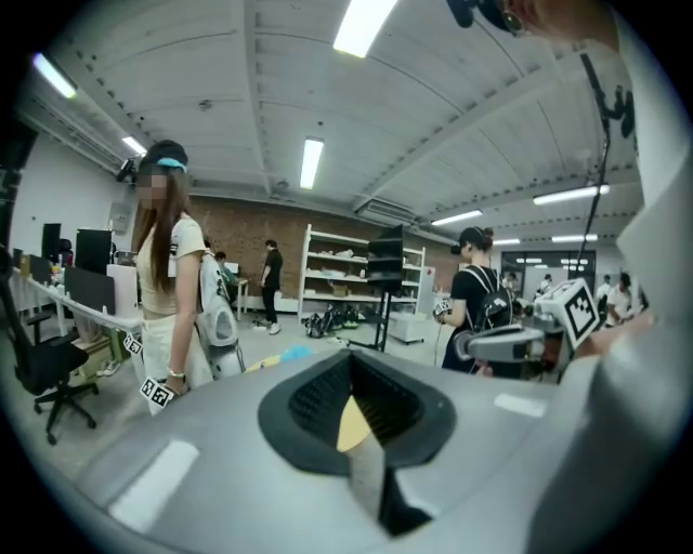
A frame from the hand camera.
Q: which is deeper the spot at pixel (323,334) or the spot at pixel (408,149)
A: Between the spot at pixel (323,334) and the spot at pixel (408,149), the greater distance from the camera belongs to the spot at pixel (323,334).
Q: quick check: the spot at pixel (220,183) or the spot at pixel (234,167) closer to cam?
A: From the camera's viewpoint, the closer of the spot at pixel (220,183) and the spot at pixel (234,167) is the spot at pixel (234,167).
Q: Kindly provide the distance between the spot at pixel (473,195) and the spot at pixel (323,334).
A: The vector from the spot at pixel (473,195) to the spot at pixel (323,334) has a length of 3.91 m.
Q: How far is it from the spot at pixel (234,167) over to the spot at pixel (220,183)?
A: The real-world distance between the spot at pixel (234,167) and the spot at pixel (220,183) is approximately 0.98 m.
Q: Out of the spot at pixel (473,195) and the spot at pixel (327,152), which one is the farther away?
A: Given the spot at pixel (473,195) and the spot at pixel (327,152), the farther one from the lens is the spot at pixel (473,195).
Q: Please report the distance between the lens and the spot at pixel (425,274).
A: The estimated depth of the spot at pixel (425,274) from the camera is 4.32 m.
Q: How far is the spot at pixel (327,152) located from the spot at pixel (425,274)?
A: Measured in 3D, the distance from the spot at pixel (327,152) to the spot at pixel (425,274) is 3.81 m.
